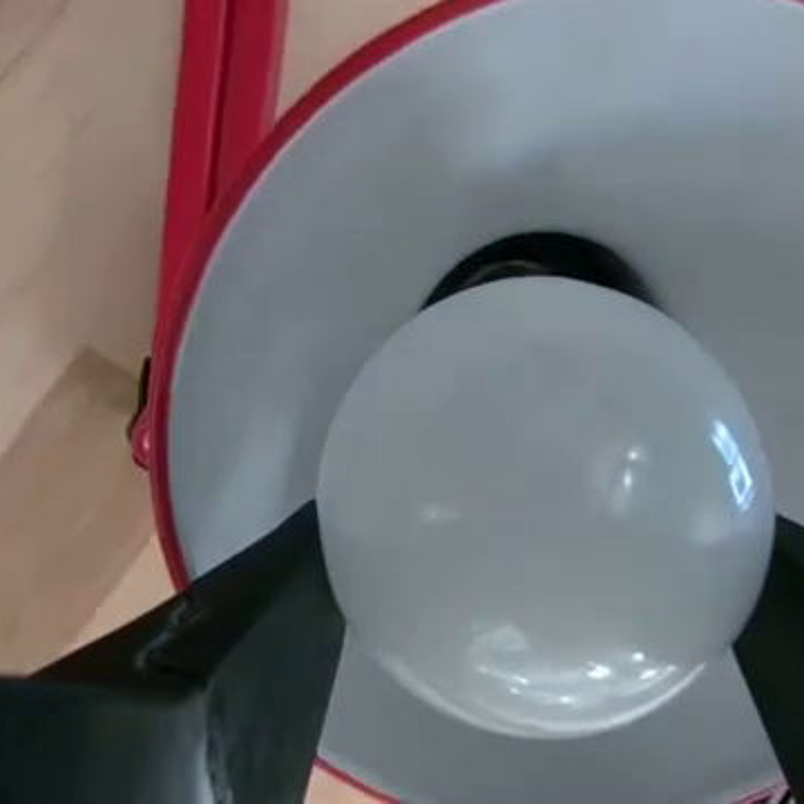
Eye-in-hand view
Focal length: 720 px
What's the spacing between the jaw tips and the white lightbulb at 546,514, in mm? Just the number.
31
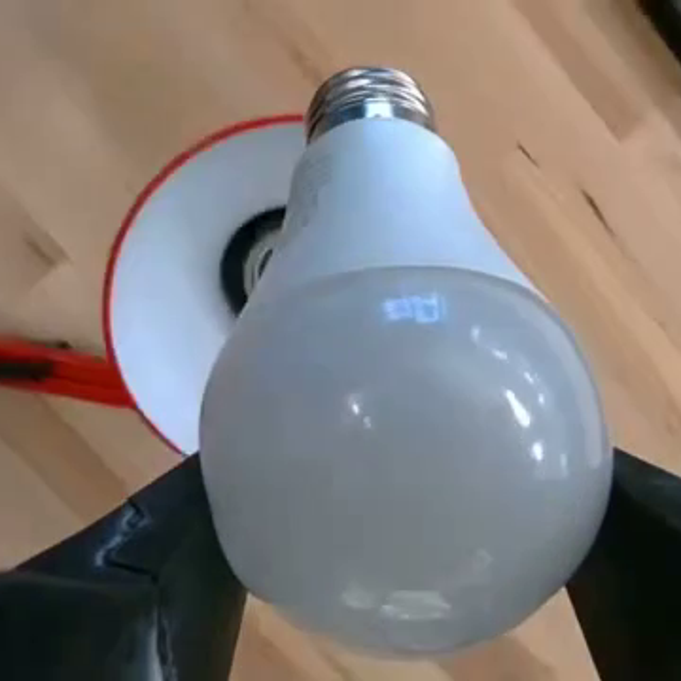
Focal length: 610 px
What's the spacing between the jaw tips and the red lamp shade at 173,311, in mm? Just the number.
107
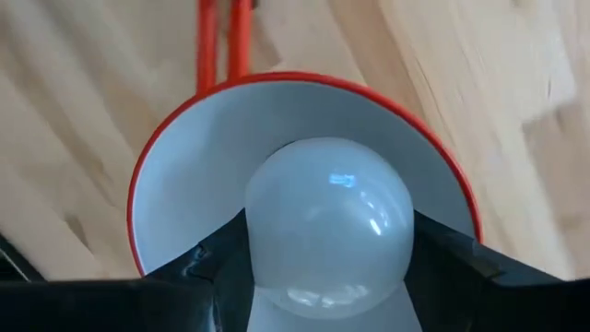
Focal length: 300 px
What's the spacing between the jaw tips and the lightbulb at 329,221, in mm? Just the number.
25
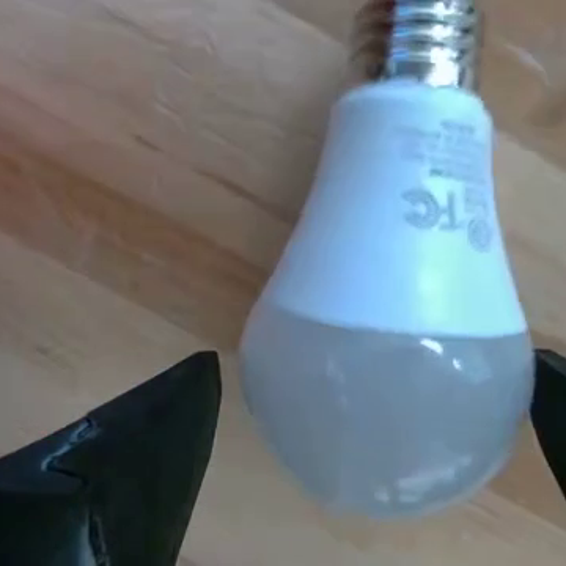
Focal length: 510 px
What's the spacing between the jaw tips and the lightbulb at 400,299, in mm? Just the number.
28
